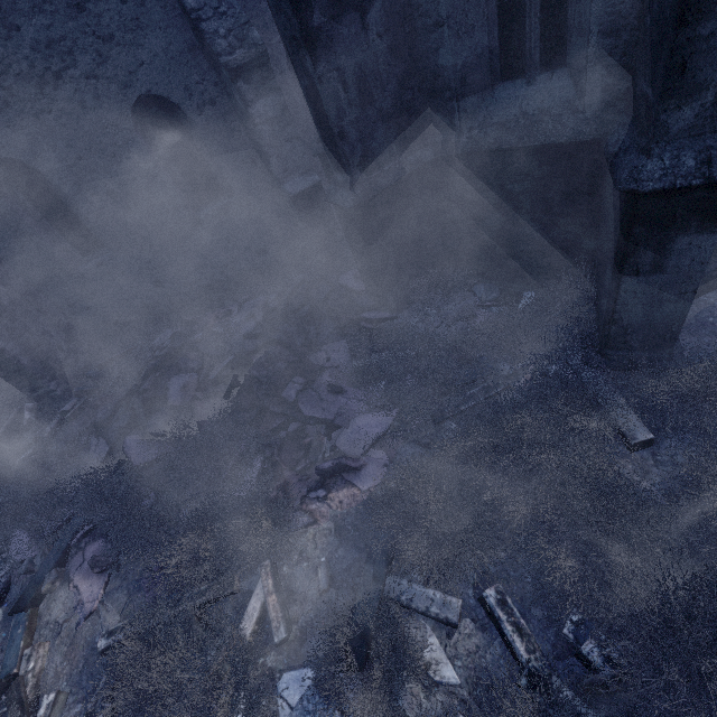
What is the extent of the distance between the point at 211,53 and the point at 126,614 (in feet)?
24.8

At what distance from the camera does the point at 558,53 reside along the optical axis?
373 centimetres

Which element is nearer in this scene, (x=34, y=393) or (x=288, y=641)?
(x=288, y=641)

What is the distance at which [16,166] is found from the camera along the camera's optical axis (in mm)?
6543

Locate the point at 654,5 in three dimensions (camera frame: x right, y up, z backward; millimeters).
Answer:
(2125, 2534, -2570)

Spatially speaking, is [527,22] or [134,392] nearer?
[527,22]

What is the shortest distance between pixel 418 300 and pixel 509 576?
3.74 m

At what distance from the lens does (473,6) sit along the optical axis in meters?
3.70

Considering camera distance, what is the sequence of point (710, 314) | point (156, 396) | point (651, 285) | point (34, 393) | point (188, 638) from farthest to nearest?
point (34, 393) > point (156, 396) > point (710, 314) > point (188, 638) > point (651, 285)

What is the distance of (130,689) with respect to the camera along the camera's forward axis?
3.47m

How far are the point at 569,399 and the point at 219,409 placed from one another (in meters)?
4.85

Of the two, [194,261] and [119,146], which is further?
[194,261]

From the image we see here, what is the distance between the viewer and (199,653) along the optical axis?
11.7 feet

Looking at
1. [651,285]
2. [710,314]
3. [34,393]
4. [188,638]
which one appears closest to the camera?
[651,285]

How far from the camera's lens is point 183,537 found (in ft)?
14.6

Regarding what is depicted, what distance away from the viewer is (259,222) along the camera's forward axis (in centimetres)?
760

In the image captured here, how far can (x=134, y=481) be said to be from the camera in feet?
17.0

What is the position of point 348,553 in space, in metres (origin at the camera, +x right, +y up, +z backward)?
(-0.10, -2.10, -3.86)

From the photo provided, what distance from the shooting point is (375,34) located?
382 cm

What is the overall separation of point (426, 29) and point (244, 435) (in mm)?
5512

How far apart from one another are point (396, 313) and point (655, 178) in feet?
11.8

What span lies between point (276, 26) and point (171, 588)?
342 inches

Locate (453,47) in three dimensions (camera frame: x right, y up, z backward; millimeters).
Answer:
(1027, 3372, -3889)
